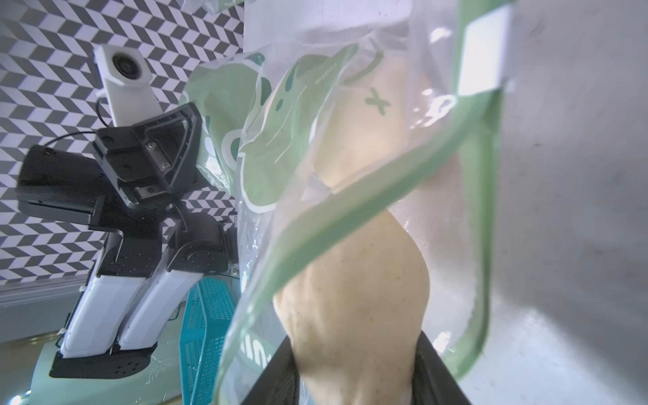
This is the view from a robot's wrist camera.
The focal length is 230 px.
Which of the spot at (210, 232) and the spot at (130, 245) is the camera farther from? spot at (210, 232)
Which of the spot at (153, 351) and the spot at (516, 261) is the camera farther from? spot at (153, 351)
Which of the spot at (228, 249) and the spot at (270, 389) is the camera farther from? spot at (228, 249)
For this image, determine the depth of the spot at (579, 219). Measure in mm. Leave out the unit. 88
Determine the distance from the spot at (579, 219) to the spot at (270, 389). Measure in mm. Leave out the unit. 123
